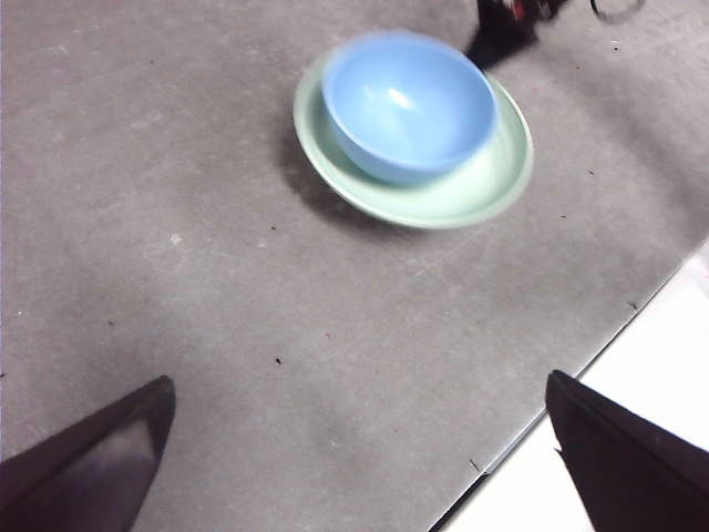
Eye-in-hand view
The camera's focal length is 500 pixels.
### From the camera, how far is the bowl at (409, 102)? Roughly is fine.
about 47cm

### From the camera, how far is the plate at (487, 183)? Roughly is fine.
about 45cm

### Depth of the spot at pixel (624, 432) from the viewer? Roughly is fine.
about 9cm

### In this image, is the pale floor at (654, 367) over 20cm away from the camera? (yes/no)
yes

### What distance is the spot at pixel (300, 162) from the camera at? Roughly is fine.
about 48cm

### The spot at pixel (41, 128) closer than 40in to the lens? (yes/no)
yes

